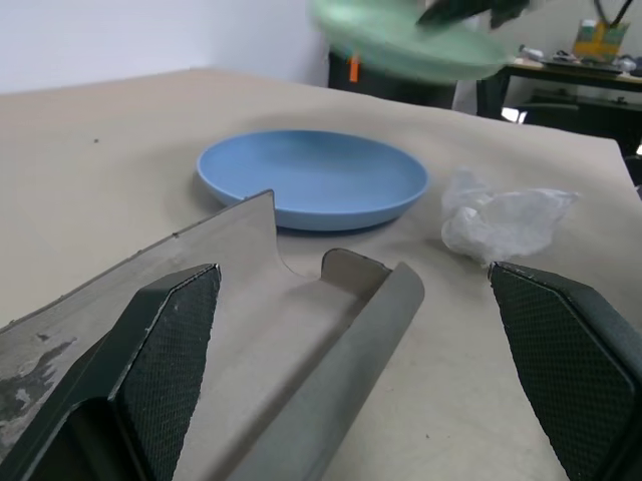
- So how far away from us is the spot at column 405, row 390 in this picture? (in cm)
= 17.7
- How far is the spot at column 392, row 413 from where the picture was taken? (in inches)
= 6.5
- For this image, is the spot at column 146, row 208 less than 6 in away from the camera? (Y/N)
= N
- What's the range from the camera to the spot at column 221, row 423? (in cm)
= 15.0
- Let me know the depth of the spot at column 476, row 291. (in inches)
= 9.4
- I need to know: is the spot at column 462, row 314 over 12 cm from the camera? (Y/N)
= Y
